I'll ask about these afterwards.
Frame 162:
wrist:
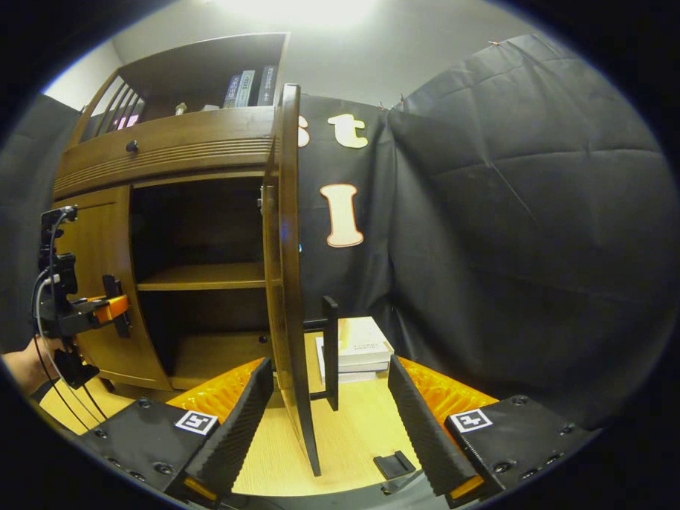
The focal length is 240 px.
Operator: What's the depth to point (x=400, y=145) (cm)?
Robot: 106.2 cm or so.
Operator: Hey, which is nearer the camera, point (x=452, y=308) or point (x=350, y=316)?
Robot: Point (x=452, y=308) is closer to the camera.
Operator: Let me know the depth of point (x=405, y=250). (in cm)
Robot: Close to 104.4 cm.
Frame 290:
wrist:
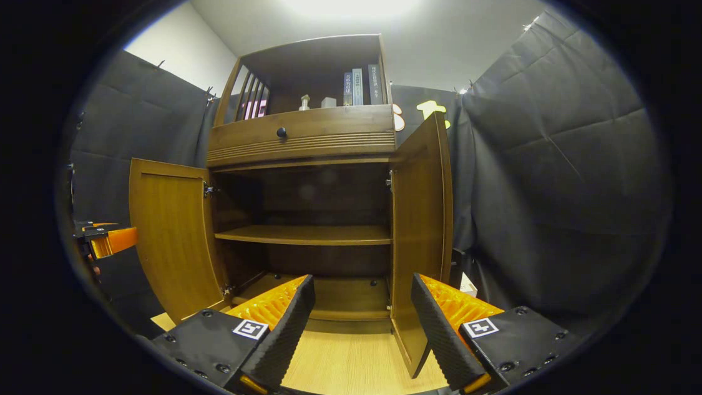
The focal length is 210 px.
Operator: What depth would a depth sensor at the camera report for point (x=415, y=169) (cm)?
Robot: It's roughly 27.2 cm from the lens.
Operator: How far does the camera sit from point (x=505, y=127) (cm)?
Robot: I'd estimate 70.1 cm.
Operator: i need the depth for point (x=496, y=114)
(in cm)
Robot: Around 75.9 cm.
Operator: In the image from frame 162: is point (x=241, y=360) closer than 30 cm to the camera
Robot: no
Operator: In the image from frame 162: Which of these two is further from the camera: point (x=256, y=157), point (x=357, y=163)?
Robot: That would be point (x=357, y=163).
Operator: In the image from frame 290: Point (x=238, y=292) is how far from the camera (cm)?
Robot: 59.5 cm, roughly.
